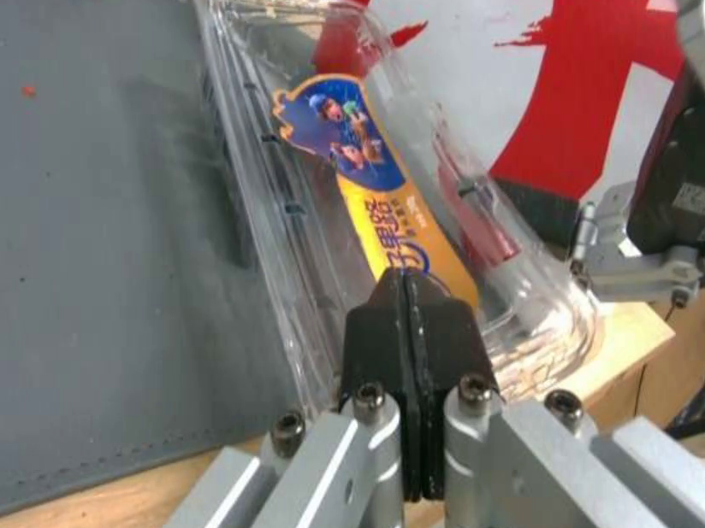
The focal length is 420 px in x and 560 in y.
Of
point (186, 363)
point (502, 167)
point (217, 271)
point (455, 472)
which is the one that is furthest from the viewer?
point (502, 167)

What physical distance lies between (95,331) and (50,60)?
124 mm

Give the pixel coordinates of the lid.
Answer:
(334, 172)

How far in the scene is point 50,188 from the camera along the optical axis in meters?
0.140

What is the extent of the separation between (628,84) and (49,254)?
263 millimetres

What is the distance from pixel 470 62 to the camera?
27.5 centimetres

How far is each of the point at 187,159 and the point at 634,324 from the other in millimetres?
417

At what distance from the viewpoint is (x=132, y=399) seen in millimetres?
109

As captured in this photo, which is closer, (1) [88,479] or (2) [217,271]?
(1) [88,479]

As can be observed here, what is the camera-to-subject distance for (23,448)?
3.57 inches

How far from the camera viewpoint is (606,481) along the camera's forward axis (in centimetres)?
6.0

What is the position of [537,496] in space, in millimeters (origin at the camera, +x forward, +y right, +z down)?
(67, 30, 29)

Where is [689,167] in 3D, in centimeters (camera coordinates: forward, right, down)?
(11.8, 10.0, -2.1)

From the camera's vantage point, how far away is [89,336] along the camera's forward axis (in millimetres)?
114

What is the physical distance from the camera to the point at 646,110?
0.210 meters

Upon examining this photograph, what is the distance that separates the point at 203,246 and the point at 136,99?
82 mm

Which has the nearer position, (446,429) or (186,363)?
(446,429)

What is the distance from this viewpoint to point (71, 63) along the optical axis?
191 mm
